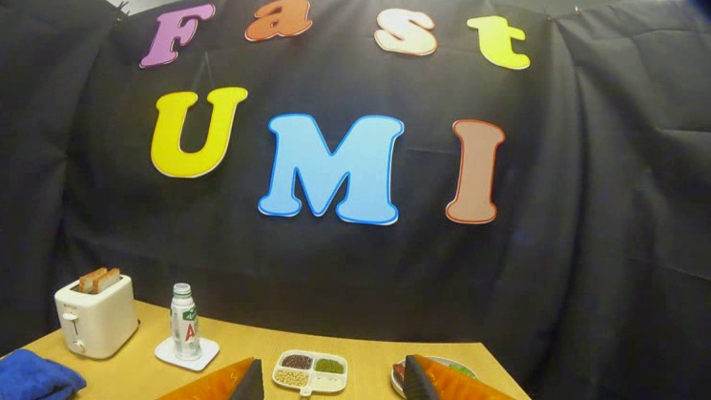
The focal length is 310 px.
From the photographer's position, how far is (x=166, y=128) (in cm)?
77.8

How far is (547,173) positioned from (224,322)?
1.00 meters

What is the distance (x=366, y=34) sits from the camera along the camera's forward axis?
0.76 m

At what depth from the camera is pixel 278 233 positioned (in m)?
0.76

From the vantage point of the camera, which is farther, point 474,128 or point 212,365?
point 474,128

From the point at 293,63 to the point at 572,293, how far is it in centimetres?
103.4

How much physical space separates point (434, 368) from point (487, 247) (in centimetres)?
69.2

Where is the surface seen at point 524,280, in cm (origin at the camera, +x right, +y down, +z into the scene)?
(45.2, 22.7, 71.9)

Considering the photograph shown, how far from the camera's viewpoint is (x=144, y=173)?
776 millimetres

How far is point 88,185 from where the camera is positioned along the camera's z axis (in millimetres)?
784

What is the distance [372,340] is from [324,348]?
0.459 ft

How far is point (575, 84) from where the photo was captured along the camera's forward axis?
69.3 cm

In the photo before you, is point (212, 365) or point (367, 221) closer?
point (212, 365)

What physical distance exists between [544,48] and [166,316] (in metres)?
1.47

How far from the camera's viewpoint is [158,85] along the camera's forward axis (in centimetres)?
78.1

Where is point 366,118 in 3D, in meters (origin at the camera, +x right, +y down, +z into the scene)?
(0.030, -0.233, 0.757)

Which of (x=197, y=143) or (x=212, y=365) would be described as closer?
(x=212, y=365)

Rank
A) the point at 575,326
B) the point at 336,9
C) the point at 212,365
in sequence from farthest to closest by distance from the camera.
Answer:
the point at 336,9 → the point at 575,326 → the point at 212,365

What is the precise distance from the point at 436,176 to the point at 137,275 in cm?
92.7

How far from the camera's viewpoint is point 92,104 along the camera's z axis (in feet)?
2.59

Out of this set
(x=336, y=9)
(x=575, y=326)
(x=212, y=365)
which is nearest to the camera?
(x=212, y=365)

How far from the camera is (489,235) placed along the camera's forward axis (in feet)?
2.44

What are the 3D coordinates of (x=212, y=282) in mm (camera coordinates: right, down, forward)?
(-391, 249, 763)
